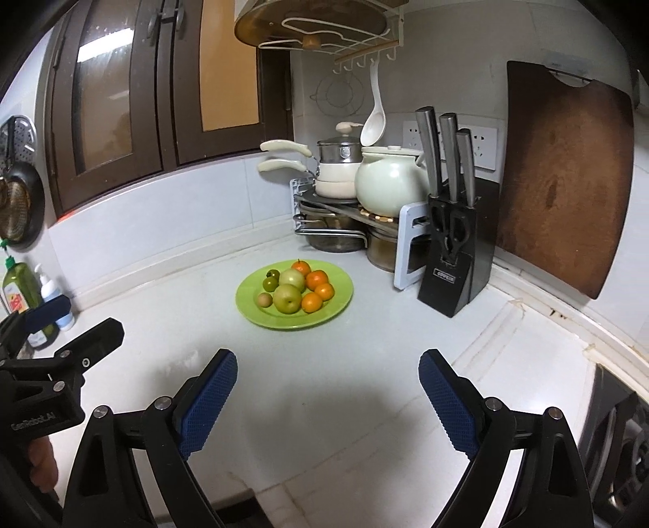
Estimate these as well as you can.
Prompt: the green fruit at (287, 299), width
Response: 4.7 cm

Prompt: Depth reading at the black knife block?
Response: 38.7 cm

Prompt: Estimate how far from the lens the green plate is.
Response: 40.8 cm

